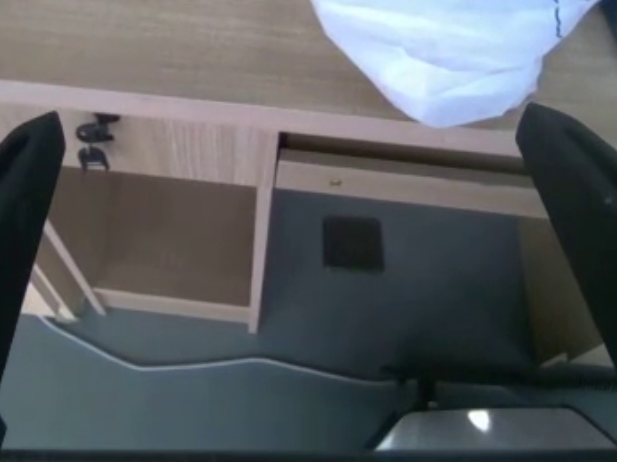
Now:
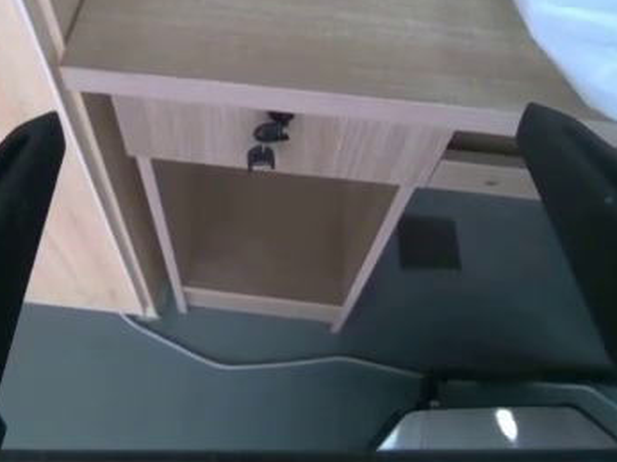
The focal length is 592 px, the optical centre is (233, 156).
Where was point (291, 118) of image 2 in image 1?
[117, 119]
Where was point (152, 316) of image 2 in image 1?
[69, 318]
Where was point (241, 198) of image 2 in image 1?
[158, 200]
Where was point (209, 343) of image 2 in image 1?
[126, 344]
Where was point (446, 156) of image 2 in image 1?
[282, 156]
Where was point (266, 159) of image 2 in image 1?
[97, 159]
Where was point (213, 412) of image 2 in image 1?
[125, 414]
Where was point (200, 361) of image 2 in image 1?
[116, 362]
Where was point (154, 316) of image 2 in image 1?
[71, 318]
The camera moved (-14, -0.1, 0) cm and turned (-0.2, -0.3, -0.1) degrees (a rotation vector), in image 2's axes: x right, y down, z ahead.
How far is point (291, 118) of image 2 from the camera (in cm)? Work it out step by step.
Same point in image 1: (117, 119)
Lens distortion: small
With the camera's turn undone = (117, 119) rotated by (0.2, 0.3, 0.1) degrees = (120, 117)
Shift in x = 120 - 291 = -171 px
Pixels from centre = 120 - 233 = -113 px
Depth = (focal length * move right - pixels from centre * move ahead) / shift = (592 * (-14) - (-113) * 0) / (-171) = (-8288 - 0) / (-171) = -8288 / (-171) = 48.5 cm
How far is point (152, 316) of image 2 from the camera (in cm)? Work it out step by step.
Same point in image 1: (69, 318)
Lens distortion: small
With the camera's turn undone = (69, 318) rotated by (0.2, 0.3, 0.1) degrees = (72, 315)
Shift in x = 72 - 152 = -80 px
Pixels from centre = 72 - 233 = -161 px
Depth = (focal length * move right - pixels from centre * move ahead) / shift = (592 * (-14) - (-161) * 0) / (-80) = (-8288 - 0) / (-80) = -8288 / (-80) = 103.6 cm
